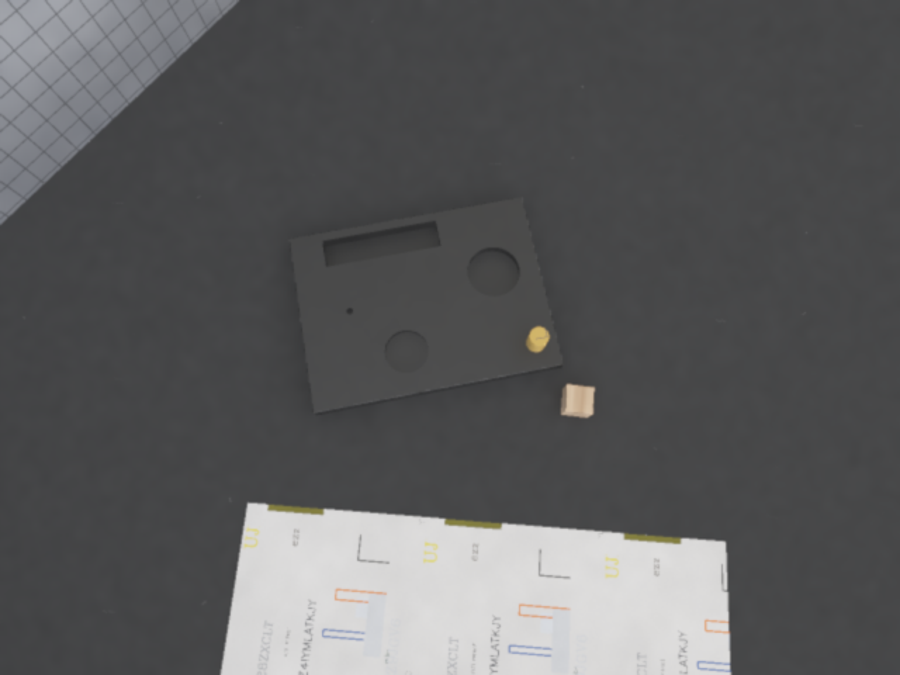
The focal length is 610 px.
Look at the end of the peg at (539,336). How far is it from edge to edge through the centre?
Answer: 1.2 cm
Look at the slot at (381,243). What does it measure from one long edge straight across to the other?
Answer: 1.9 cm
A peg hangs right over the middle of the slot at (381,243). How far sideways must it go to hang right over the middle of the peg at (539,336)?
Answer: 12.4 cm
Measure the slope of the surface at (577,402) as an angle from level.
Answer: 0 deg
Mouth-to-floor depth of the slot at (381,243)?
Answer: 0.9 cm
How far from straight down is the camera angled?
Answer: 15 deg
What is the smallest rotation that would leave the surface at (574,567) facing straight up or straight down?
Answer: 0 deg
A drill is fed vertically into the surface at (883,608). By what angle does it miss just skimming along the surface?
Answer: 90 deg
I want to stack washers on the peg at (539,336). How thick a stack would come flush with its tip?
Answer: 1.7 cm
